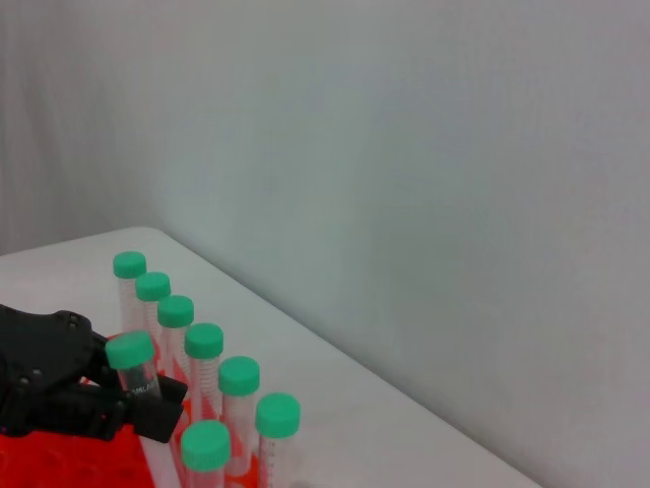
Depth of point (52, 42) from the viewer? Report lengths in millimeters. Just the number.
753
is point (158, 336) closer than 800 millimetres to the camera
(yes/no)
yes
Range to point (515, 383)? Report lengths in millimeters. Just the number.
400
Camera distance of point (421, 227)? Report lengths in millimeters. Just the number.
424
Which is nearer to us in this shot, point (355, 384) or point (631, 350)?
point (631, 350)
